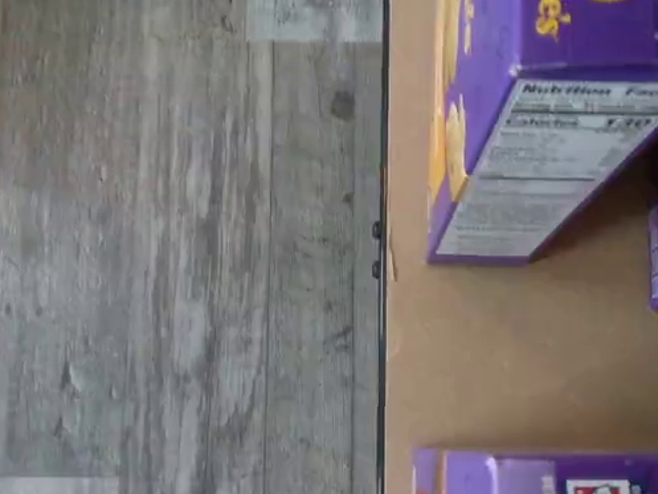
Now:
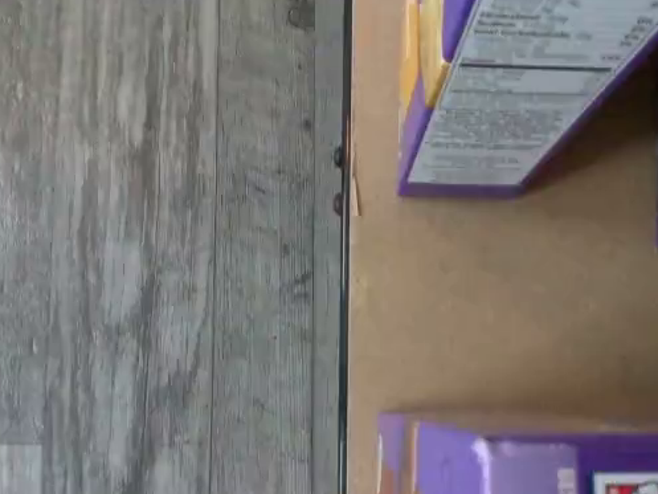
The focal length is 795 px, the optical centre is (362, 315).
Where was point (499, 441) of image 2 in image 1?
[503, 458]
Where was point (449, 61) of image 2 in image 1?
[469, 175]
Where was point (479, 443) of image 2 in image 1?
[490, 459]
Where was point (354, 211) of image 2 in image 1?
[390, 276]
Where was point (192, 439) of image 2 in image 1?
[248, 472]
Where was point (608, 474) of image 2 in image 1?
[576, 480]
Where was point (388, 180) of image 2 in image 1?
[419, 251]
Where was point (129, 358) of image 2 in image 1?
[194, 401]
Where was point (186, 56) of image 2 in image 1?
[244, 142]
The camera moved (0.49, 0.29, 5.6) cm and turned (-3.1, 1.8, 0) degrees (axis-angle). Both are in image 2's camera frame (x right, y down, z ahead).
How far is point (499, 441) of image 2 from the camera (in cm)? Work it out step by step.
In image 1: (503, 458)
Lens distortion: small
Without the rotation = (503, 458) rotated by (3.1, -1.8, 0) degrees = (476, 413)
Parallax in y = 413 - 441 = -28 px
Pixels from centre = 413 - 315 = 98 px
Depth = (focal length * move down - pixels from centre * move ahead) / parallax = (795 * 0.29 - 98 * 5.6) / (-28) = (230.55 - 548.8) / (-28) = -318.25 / (-28) = 11.4 cm
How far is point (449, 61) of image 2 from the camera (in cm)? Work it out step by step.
In image 1: (469, 175)
Lens distortion: small
Without the rotation = (469, 175) rotated by (3.1, -1.8, 0) degrees = (445, 131)
Parallax in y = 131 - 61 = 70 px
Pixels from centre = 131 - 315 = -184 px
Depth = (focal length * move down - pixels from centre * move ahead) / parallax = (795 * 0.29 - (-184) * 5.6) / 70 = (230.55 - (-1030.4)) / 70 = 1260.95 / 70 = 18.0 cm
